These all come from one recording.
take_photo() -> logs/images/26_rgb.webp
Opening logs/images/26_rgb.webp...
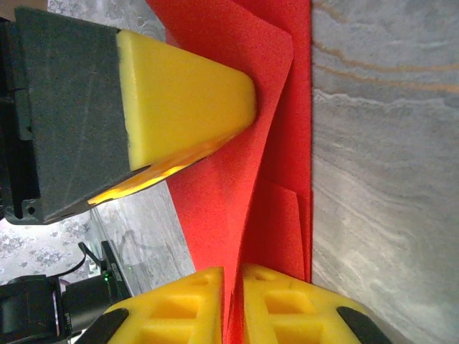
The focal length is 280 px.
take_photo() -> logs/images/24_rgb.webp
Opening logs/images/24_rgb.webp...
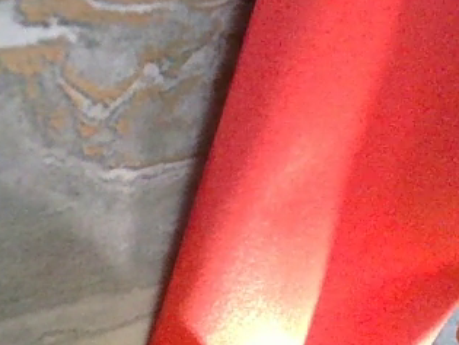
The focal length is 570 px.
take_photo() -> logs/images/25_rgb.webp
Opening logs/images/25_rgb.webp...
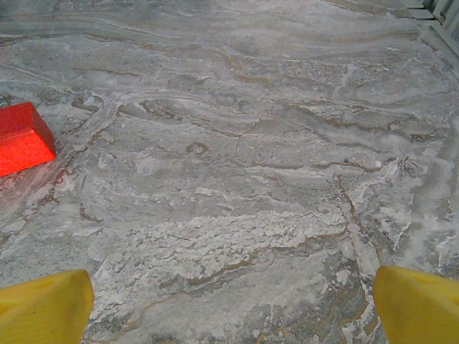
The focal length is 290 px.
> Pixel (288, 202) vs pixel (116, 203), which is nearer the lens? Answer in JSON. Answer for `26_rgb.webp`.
{"value": "pixel (288, 202)"}
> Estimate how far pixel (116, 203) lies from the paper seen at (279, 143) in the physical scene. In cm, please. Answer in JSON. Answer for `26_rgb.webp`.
{"value_cm": 29.8}
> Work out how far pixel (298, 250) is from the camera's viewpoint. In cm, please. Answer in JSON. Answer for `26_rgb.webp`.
{"value_cm": 8.0}
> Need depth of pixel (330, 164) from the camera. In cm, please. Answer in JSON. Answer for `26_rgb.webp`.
{"value_cm": 6.9}
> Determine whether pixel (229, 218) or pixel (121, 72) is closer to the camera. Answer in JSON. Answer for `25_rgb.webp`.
{"value": "pixel (229, 218)"}
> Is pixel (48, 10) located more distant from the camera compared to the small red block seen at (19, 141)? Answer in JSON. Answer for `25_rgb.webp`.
{"value": true}
